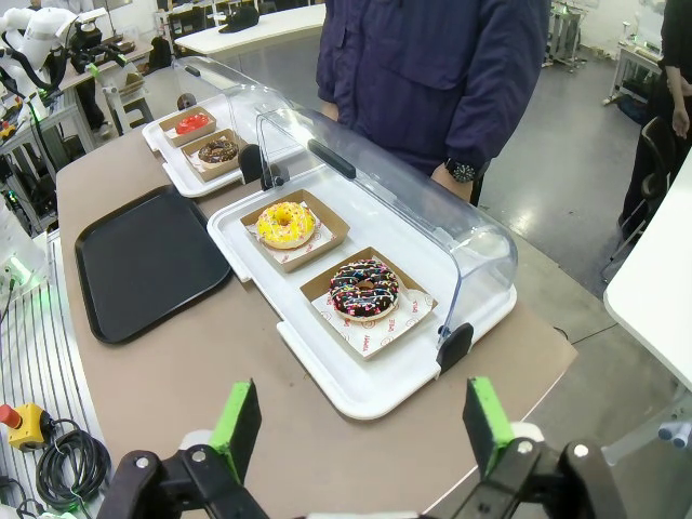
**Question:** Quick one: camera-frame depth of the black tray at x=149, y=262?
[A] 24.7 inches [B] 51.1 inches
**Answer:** A

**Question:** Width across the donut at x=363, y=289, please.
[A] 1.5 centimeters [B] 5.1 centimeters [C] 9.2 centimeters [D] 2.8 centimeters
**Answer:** C

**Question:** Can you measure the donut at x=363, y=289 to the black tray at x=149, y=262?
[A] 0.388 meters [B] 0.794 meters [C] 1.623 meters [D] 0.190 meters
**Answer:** A

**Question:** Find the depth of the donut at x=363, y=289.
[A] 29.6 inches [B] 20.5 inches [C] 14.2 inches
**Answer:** B

